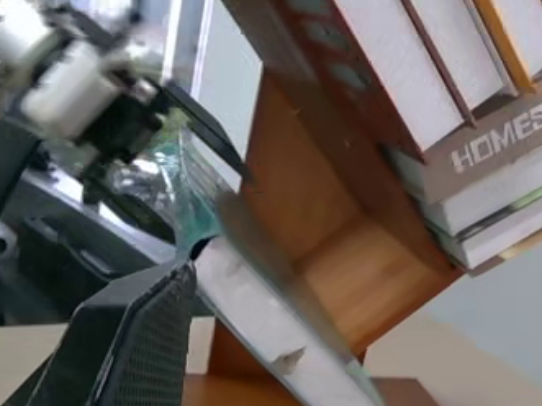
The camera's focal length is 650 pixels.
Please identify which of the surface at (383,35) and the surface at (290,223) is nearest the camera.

surface at (383,35)

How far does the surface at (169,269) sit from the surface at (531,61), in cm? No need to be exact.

29

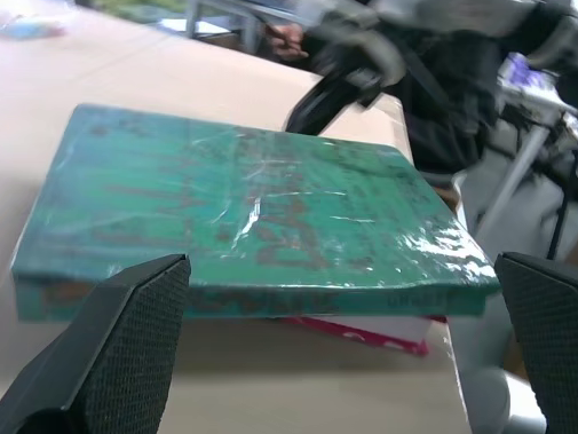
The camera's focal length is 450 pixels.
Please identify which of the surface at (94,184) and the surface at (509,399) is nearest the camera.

surface at (94,184)

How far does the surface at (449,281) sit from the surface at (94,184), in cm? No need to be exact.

19

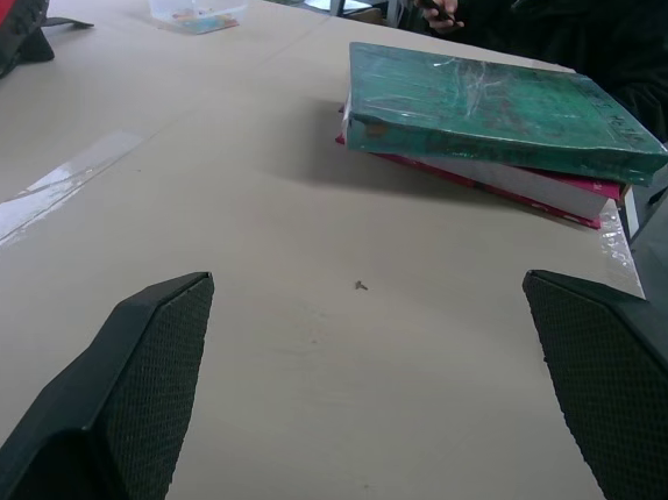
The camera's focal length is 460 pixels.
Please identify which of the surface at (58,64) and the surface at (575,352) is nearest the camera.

surface at (575,352)

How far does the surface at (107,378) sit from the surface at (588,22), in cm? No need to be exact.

103

